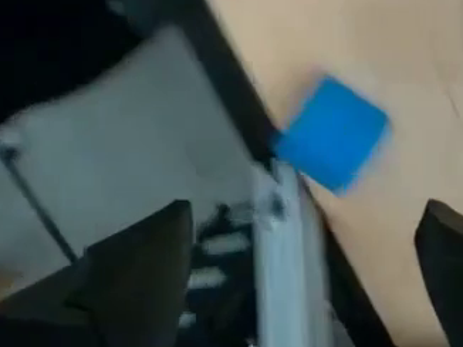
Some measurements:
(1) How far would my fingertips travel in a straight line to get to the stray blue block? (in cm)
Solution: 6.4
